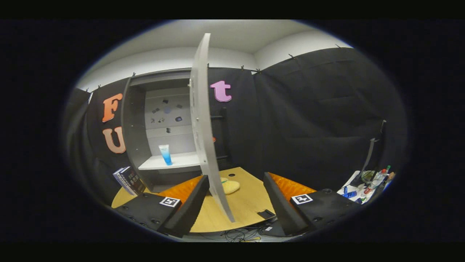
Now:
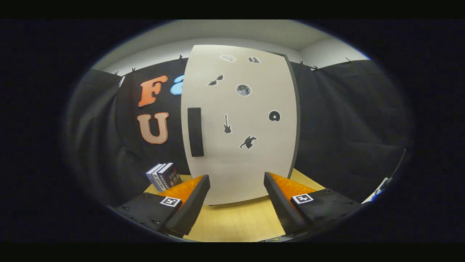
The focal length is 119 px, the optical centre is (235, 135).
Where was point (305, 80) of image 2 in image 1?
[242, 85]
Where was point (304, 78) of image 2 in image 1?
[241, 82]
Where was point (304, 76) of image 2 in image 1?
[241, 81]
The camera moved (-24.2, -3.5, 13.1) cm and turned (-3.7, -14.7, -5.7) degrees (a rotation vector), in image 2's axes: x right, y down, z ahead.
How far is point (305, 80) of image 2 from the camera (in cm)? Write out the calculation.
Match in image 1: (242, 85)
Lens distortion: too large to triangulate
Estimated depth ≈ 80.8 cm
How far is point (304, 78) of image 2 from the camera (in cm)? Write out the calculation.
Match in image 1: (241, 82)
Lens distortion: too large to triangulate
Estimated depth ≈ 80.3 cm
